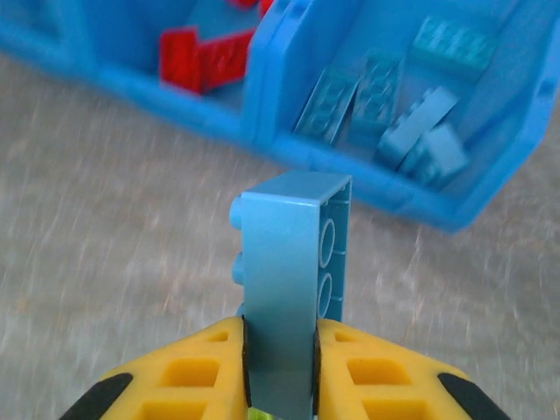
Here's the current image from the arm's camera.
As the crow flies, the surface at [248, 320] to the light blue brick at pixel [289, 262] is 20 millimetres.
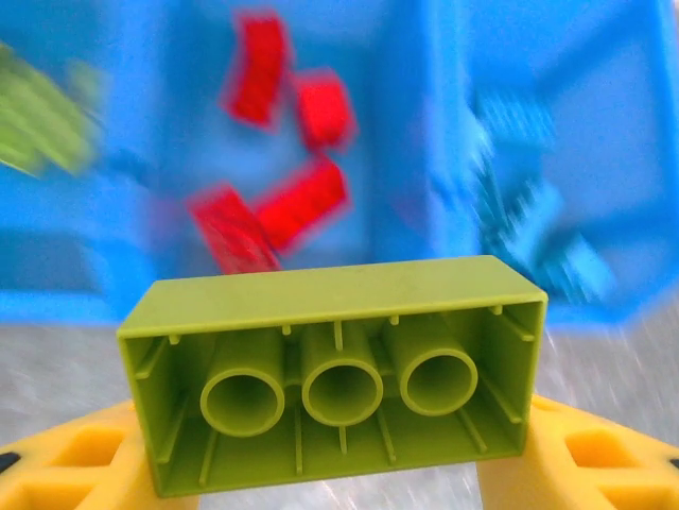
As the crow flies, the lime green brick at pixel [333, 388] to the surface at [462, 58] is 205 millimetres.
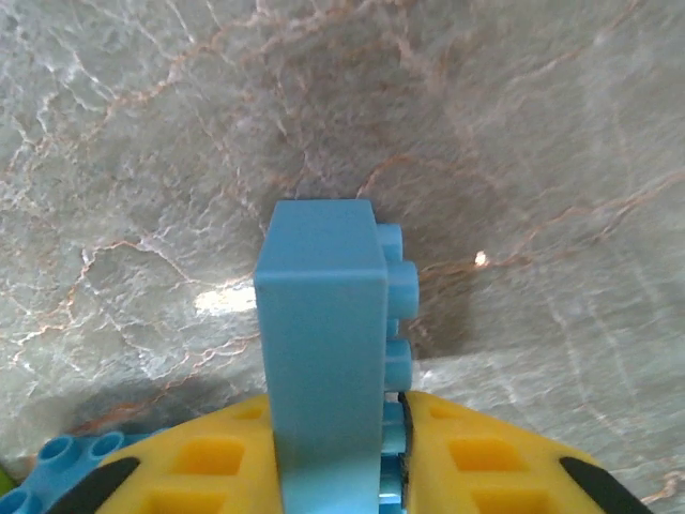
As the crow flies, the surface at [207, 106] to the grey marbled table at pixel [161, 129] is 11 millimetres.
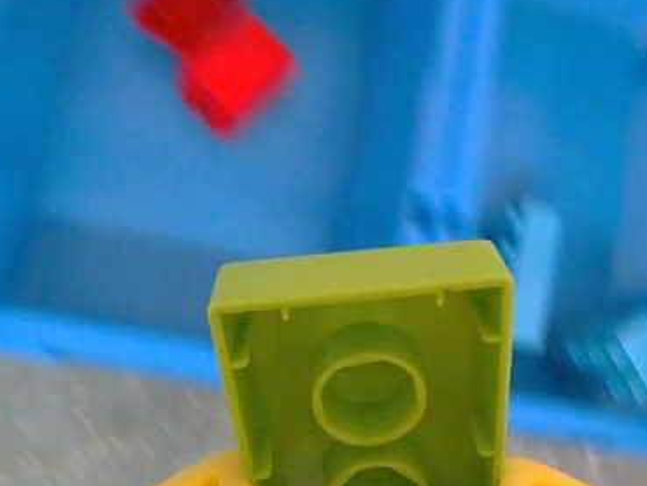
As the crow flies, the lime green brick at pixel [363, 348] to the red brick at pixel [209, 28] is 252 millimetres.
